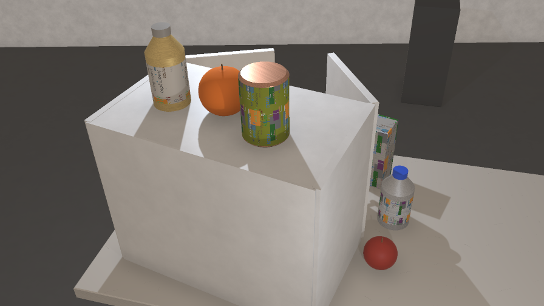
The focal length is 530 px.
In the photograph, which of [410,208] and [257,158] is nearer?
[257,158]

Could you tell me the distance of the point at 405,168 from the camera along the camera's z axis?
1057 millimetres

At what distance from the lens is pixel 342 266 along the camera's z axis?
983mm

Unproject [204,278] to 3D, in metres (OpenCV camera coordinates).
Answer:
(-0.122, 0.229, 0.964)

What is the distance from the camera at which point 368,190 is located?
101.4cm

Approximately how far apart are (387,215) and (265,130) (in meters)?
0.433

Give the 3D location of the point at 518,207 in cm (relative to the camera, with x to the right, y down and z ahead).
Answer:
(53.9, 11.9, 115.4)

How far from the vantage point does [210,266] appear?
3.063ft

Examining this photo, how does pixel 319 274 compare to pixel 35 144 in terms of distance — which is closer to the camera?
pixel 319 274

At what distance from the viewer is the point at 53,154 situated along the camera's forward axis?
99.28 inches

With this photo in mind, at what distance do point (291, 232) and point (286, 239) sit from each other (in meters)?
0.019

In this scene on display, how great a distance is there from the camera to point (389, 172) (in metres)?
1.236

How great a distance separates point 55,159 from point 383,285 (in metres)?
1.951

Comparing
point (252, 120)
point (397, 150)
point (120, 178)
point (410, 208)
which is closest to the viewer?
point (252, 120)

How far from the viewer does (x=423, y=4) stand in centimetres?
251.9

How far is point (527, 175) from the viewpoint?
1241mm

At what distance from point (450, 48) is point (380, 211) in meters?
1.729
